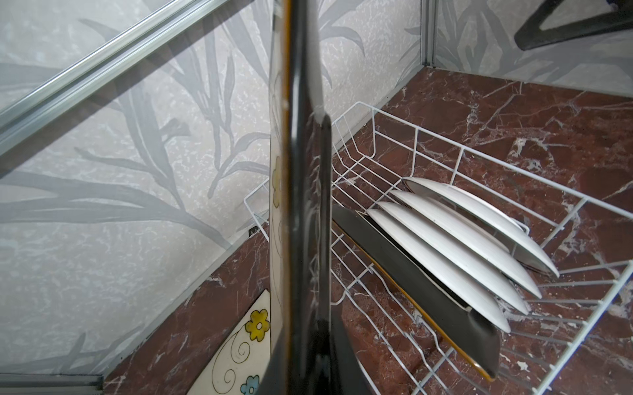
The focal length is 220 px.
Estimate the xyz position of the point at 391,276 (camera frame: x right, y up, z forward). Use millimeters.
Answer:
(65, -64, 190)

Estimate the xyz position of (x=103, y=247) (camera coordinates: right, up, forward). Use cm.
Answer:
(-38.8, -8.7, 40.6)

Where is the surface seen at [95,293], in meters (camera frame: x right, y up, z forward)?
(-0.427, -0.177, 0.431)

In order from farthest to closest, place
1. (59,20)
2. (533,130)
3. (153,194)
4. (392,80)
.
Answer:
(392,80)
(533,130)
(153,194)
(59,20)

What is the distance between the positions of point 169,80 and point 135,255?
1.066 feet

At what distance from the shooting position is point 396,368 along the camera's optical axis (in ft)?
1.052

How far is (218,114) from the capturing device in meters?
0.430

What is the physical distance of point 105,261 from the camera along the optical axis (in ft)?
1.369

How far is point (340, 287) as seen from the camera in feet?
1.343

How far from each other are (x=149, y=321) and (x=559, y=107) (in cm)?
100.8

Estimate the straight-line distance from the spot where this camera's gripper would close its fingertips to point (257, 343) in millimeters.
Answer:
375

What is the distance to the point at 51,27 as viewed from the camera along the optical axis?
0.883ft

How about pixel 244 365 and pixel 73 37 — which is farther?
pixel 244 365

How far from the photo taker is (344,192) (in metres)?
0.524

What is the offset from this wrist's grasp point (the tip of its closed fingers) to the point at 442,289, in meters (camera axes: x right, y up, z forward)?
(0.113, -0.026, 0.101)

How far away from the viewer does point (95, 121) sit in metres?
0.328

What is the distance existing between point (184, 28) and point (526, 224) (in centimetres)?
59.8

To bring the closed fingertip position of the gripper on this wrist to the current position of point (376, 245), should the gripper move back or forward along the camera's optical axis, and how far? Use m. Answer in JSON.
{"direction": "forward", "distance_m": 0.124}

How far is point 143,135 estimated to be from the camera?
37.1 cm

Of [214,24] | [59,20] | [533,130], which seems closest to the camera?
[59,20]

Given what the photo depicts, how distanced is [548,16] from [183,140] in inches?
19.29

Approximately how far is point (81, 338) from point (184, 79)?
0.524 m

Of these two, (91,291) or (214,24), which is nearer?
(214,24)

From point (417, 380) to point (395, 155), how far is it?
40.7cm

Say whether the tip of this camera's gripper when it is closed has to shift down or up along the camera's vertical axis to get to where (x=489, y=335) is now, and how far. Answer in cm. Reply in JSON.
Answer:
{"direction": "down", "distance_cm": 5.7}

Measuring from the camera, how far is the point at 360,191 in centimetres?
51.2
